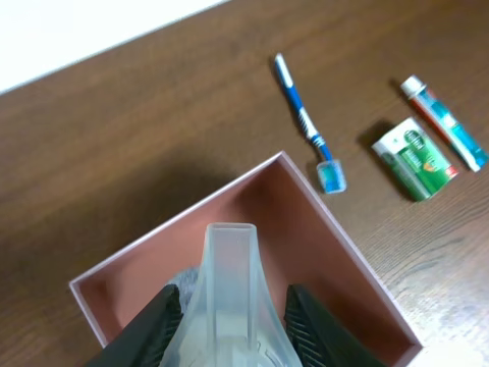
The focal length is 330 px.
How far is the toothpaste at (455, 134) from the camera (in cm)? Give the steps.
True span ≈ 14.6 cm
Endpoints: (406, 79), (483, 165)
Span in the image = √((483 - 406)² + (165 - 79)²) = 115 px
Distance = focal length · true span / span in the image = 330 · 14.6 / 115 = 41.9 cm
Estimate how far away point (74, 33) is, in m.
0.351
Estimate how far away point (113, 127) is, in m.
0.365
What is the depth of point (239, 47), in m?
0.427
